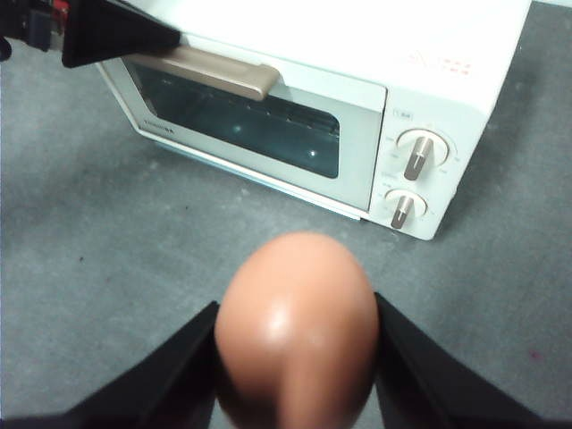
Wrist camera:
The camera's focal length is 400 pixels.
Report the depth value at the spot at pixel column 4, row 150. Roughly 52.6cm.
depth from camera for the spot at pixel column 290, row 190 Roughly 43.2cm.
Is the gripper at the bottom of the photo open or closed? Closed around an object
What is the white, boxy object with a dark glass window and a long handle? It is a toaster oven.
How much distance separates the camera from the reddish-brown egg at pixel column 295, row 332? Roughly 8.2cm.
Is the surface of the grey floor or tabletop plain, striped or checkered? Plain
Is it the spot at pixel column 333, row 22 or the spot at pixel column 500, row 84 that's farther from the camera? The spot at pixel column 333, row 22.
